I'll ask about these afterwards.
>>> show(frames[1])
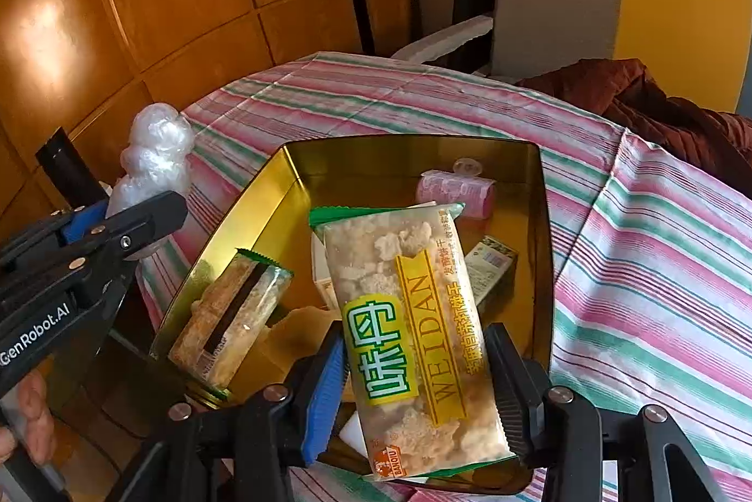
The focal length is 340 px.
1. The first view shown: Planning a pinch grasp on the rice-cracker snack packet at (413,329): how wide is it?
4.4 cm
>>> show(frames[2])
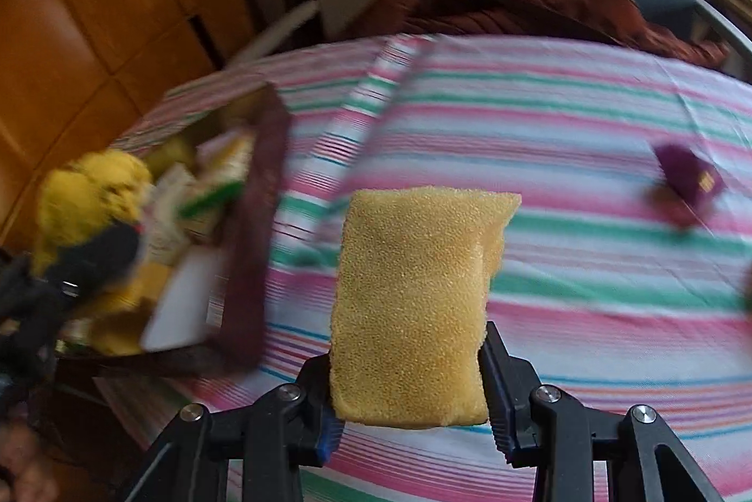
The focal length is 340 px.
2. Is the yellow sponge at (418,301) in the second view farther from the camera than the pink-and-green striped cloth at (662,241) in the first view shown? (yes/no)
no
